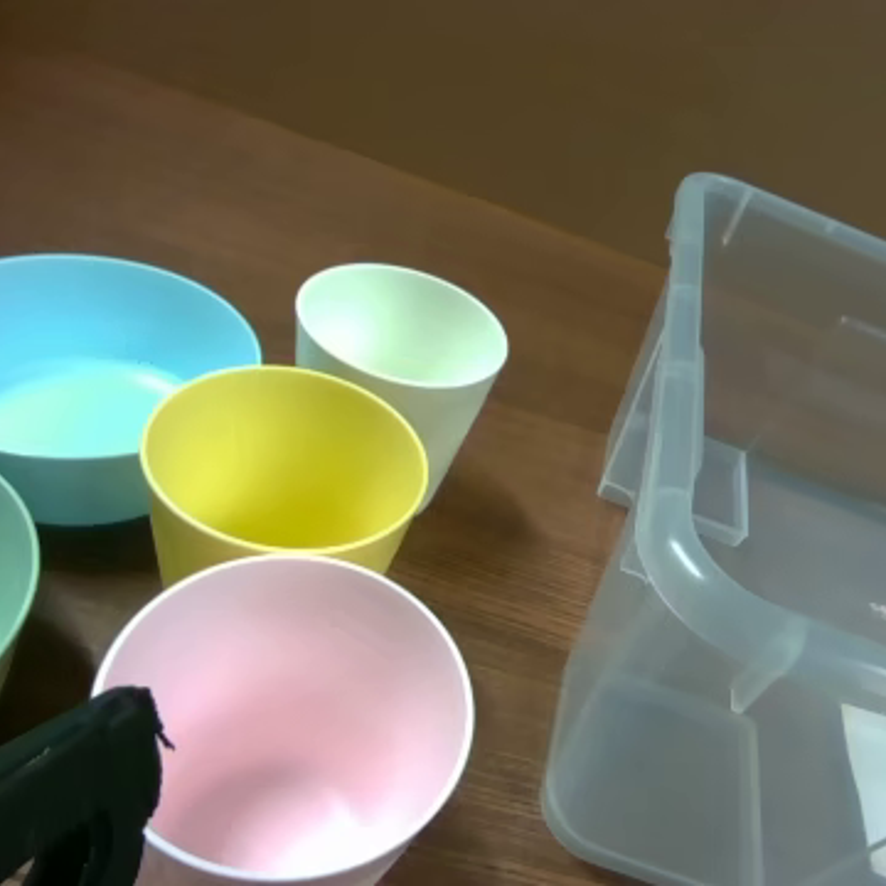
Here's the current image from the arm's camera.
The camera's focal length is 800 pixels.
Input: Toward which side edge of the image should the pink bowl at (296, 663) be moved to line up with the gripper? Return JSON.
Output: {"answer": "right"}
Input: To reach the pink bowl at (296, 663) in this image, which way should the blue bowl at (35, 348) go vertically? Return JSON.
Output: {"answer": "down"}
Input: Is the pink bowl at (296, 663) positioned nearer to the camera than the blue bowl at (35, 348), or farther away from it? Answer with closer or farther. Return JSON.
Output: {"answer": "closer"}
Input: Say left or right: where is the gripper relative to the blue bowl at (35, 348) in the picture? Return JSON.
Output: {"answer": "right"}
